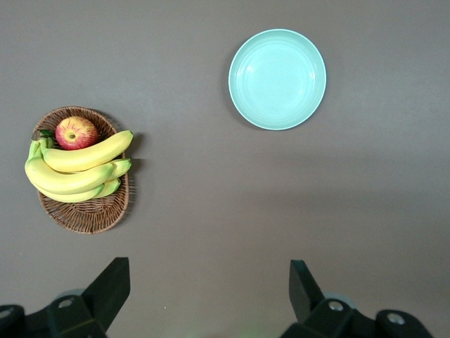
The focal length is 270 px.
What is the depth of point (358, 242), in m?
0.636
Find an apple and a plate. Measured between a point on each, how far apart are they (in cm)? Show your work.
Apple: at (75, 133), depth ≈ 53.3 cm
Plate: at (277, 77), depth ≈ 57.1 cm
Difference across the image ≈ 42.2 cm
Depth difference = 57.1 - 53.3 = 3.8 cm
Total distance = sqrt(difference across the image^2 + depth difference^2) = sqrt(42.2^2 + 3.8^2) = 42.4 cm
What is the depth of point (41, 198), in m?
0.592
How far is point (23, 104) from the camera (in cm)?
59.1
